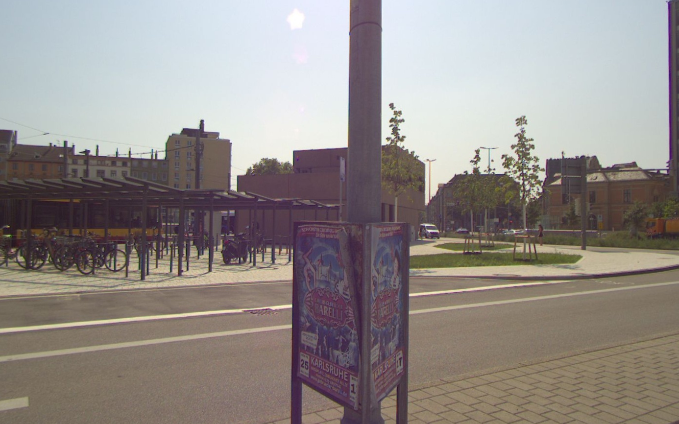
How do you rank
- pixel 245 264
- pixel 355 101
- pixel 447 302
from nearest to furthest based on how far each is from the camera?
pixel 355 101, pixel 447 302, pixel 245 264

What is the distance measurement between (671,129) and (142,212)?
9471 cm

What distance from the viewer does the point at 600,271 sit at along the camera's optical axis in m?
15.1

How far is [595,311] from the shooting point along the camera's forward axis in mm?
8517

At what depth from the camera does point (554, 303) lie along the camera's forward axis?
9161 millimetres

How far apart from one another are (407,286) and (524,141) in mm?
12863

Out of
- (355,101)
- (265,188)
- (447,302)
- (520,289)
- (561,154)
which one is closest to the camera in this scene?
(355,101)

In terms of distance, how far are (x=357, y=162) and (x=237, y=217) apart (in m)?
31.5

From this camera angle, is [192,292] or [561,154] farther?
[561,154]

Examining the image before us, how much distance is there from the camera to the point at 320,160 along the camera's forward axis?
4112 cm

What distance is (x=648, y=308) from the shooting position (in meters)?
8.58

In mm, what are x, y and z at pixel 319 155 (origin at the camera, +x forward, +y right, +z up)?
(41273, -1768, 4613)

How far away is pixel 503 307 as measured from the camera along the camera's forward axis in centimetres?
867

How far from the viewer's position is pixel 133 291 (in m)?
9.67

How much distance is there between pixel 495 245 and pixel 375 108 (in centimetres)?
3073

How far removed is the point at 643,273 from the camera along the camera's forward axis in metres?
14.7

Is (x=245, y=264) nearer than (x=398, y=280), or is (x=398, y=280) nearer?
(x=398, y=280)

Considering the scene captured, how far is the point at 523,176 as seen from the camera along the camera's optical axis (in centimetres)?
2074

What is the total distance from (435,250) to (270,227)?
1138 centimetres

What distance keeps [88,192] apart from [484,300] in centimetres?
1205

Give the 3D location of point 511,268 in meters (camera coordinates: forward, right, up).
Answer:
(15.44, 5.22, -1.64)

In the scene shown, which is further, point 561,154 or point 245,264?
point 561,154

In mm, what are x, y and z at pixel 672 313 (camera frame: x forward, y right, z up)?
(8095, 5158, -1515)
